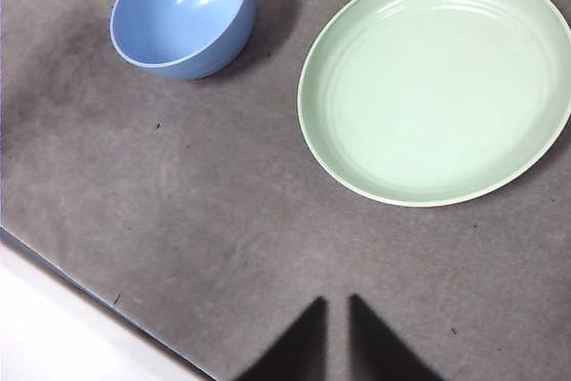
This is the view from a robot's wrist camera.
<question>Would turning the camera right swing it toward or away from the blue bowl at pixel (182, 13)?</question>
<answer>away from</answer>
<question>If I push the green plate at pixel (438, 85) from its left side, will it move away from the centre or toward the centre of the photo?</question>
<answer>away from the centre</answer>
